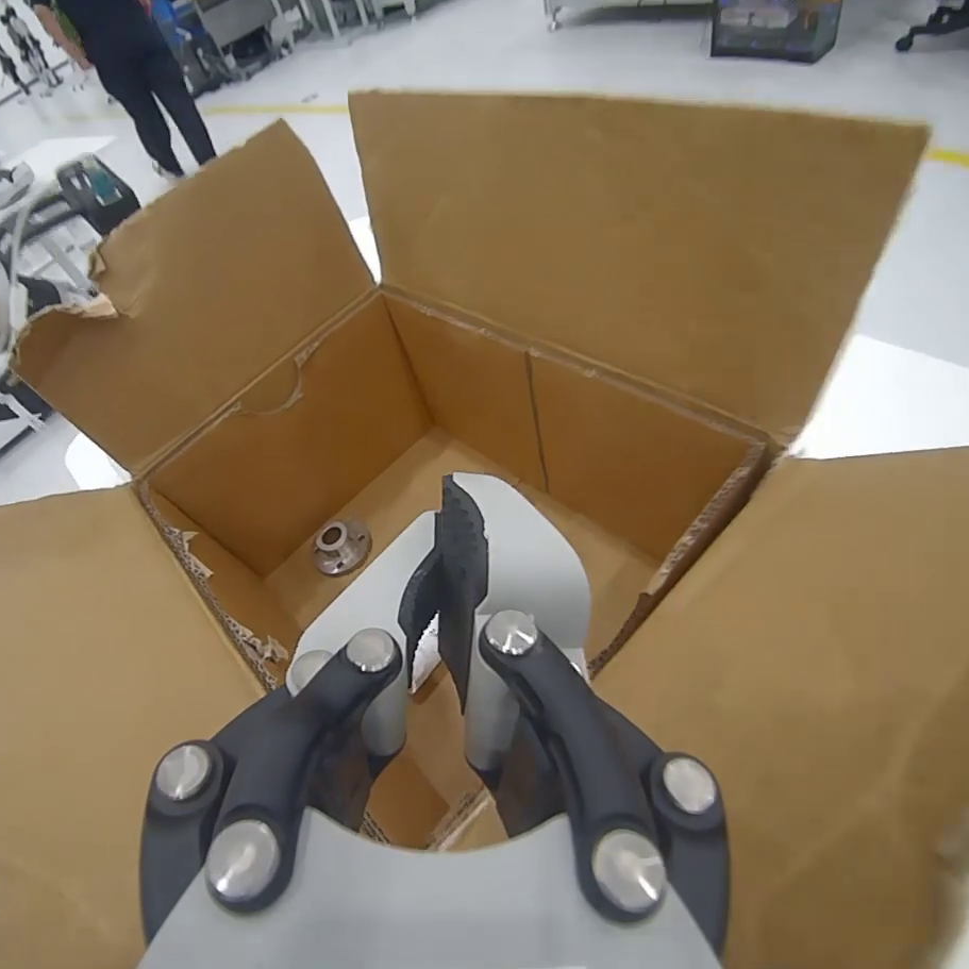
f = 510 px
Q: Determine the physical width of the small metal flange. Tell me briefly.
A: Roughly 4.7 cm.
